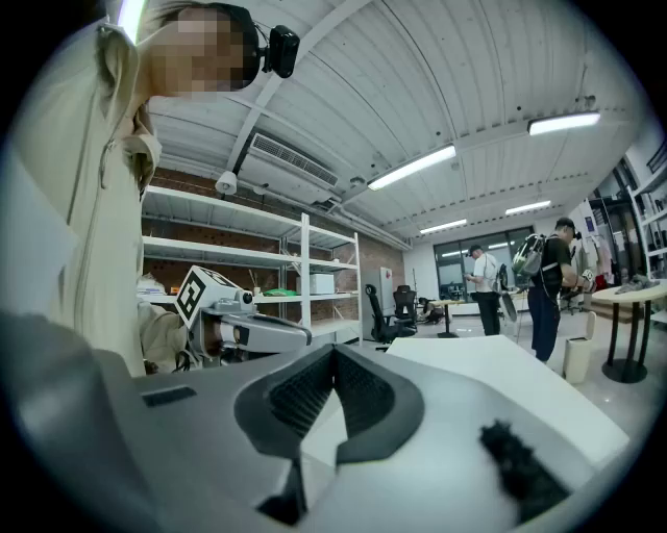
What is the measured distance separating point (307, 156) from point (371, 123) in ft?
3.165

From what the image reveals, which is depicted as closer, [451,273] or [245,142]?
[245,142]

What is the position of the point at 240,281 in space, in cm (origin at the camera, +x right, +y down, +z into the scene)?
(-120.8, 22.2, 182.1)

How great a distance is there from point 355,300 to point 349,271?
25.52 inches

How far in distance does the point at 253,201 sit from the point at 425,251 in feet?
18.725

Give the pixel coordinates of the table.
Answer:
(489, 363)

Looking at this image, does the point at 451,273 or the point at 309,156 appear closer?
the point at 309,156

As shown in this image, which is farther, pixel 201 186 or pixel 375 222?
pixel 375 222

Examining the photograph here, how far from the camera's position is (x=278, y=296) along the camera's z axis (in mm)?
1591

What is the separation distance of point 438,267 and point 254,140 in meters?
6.236

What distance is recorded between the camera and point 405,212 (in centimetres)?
371.7

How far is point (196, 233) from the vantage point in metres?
1.484

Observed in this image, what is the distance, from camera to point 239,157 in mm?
1745

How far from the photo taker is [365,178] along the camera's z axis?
2429 millimetres

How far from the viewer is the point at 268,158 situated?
168.8cm

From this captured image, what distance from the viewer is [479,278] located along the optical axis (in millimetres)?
1705

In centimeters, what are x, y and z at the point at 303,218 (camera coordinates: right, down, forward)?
(-38.0, -56.2, 184.8)

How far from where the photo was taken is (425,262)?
5.373m
